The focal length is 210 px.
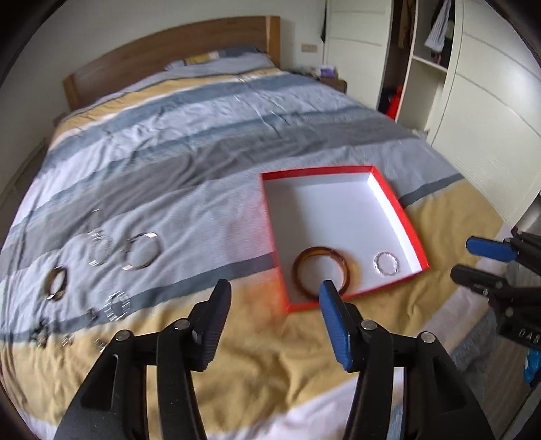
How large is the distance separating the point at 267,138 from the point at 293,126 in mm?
101

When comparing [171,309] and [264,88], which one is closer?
[171,309]

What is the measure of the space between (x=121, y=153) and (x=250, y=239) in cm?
52.6

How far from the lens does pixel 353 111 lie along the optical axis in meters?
0.61

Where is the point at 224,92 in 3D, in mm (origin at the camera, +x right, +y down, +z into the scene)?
(-233, -628, 777)

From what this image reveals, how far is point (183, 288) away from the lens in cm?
24.1

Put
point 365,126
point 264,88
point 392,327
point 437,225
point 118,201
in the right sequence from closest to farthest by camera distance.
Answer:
point 392,327
point 437,225
point 118,201
point 365,126
point 264,88

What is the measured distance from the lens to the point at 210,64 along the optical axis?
41.40 inches

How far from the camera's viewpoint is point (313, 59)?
4.910ft

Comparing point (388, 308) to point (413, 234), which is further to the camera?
point (413, 234)

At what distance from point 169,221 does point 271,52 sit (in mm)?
1756

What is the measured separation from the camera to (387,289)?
24.4 centimetres

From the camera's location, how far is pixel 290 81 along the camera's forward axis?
0.89 metres

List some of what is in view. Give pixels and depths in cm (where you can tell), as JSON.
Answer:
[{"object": "dark bangle", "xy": [51, 284]}, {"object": "small silver bracelet", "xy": [386, 263]}, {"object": "silver bangle", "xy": [149, 235]}, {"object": "crystal bracelet", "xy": [125, 305]}, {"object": "amber bangle", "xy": [318, 249]}, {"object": "red box", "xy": [404, 221], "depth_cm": 27.5}]

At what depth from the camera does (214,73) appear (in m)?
1.04

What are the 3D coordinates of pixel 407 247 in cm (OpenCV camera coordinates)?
(20.4, 2.6, 27.5)

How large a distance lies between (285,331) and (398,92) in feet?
5.81

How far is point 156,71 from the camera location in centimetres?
103.8
